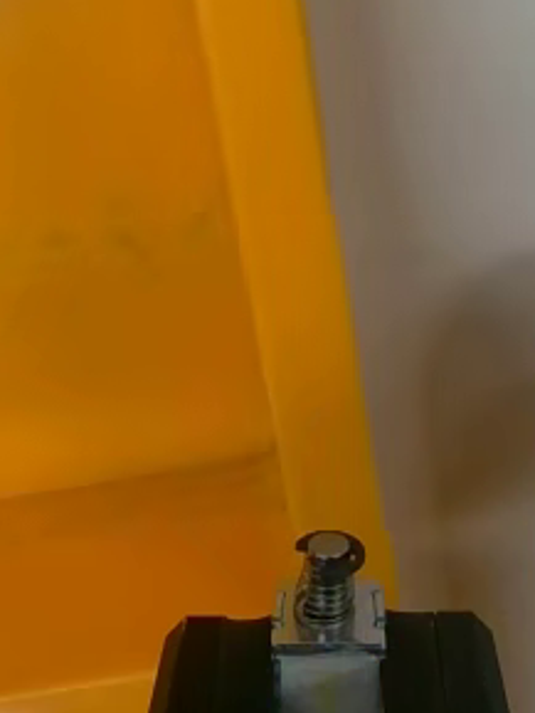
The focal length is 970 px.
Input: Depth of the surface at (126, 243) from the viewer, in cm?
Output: About 22.8 centimeters
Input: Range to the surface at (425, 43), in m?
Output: About 0.211 meters
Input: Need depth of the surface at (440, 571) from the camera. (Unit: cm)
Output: About 26.5 centimeters
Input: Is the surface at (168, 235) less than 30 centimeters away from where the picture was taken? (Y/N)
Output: Y
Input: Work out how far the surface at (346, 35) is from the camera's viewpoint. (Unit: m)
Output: About 0.210 meters
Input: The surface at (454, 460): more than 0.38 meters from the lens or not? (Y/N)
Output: N
